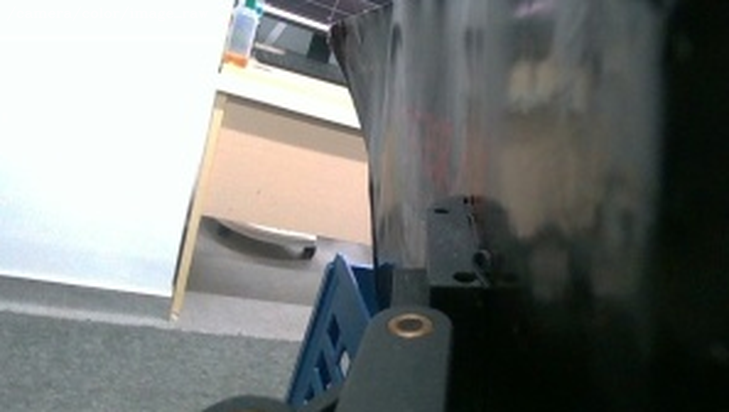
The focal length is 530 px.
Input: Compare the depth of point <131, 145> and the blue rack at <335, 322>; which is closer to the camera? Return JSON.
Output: {"value": "blue rack at <335, 322>"}
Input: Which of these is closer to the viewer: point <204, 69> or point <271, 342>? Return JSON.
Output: {"value": "point <204, 69>"}
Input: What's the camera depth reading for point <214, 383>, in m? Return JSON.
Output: {"value_m": 1.41}
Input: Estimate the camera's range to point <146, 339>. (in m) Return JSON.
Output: {"value_m": 1.49}
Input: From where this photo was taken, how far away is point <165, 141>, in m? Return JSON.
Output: {"value_m": 1.41}
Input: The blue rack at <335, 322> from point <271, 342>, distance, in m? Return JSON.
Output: {"value_m": 1.49}
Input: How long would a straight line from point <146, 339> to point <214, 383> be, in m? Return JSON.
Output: {"value_m": 0.23}
